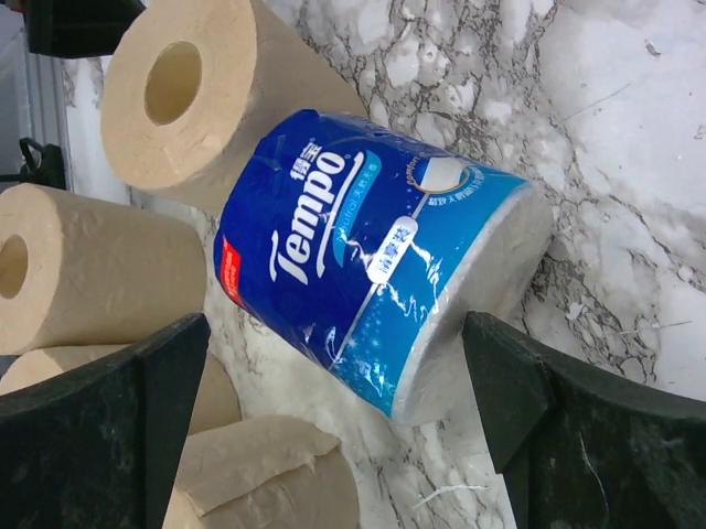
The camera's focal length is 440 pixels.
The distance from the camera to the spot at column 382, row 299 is 14.2 centimetres.
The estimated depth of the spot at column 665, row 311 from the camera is 18.8 centimetres.
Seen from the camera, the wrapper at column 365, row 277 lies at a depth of 14.6 centimetres.
